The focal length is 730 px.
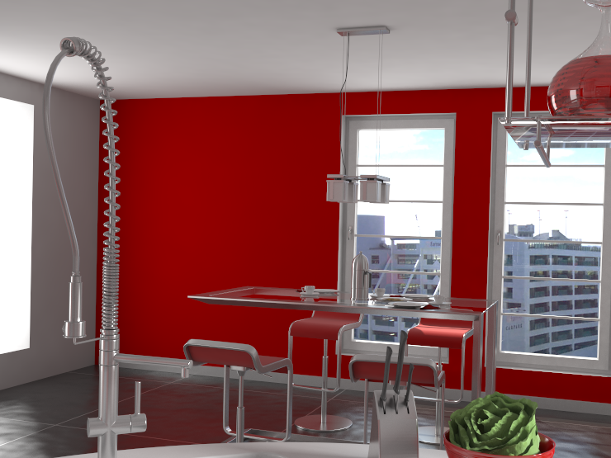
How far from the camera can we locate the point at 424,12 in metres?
3.96

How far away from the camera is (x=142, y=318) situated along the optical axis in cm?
714

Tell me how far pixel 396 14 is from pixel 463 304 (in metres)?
1.66

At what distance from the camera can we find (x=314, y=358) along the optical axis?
6.50m

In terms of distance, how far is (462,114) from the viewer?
6041 mm

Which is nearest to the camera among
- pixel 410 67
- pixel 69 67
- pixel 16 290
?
pixel 410 67

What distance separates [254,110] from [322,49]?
1.93m

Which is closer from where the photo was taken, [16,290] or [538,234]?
[538,234]

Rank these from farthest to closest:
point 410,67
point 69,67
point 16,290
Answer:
point 16,290
point 69,67
point 410,67

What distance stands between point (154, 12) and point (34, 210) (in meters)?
2.96

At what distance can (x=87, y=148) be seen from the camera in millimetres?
7162

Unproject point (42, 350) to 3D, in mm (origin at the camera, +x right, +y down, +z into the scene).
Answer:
(-2331, 1080, 6637)

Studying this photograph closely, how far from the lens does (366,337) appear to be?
6458 millimetres

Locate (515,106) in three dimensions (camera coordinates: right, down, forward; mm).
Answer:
(1709, -994, 5884)

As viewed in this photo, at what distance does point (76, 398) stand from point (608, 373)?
4260 millimetres

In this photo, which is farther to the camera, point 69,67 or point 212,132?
point 212,132

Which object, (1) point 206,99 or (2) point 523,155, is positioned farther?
(1) point 206,99

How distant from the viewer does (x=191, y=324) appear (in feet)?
22.8

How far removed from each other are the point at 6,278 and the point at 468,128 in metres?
4.21

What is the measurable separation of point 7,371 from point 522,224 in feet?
14.6

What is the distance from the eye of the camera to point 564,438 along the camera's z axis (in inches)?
195

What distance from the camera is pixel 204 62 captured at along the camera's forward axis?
17.8 ft

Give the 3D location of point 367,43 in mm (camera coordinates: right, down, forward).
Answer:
(394, -1184, 4672)
